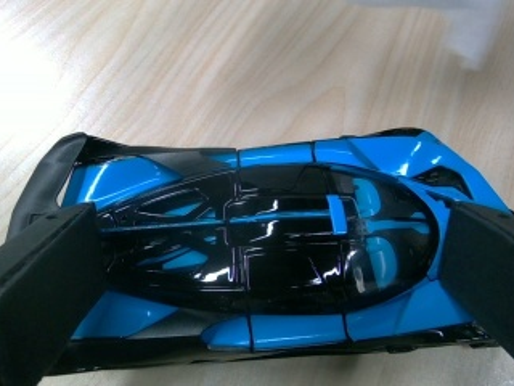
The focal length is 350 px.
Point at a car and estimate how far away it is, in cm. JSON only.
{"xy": [272, 243], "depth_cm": 8.4}
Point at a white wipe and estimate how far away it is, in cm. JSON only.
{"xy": [473, 15], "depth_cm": 17.9}
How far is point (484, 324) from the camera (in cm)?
7.2
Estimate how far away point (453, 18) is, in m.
0.179
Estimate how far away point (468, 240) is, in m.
0.074
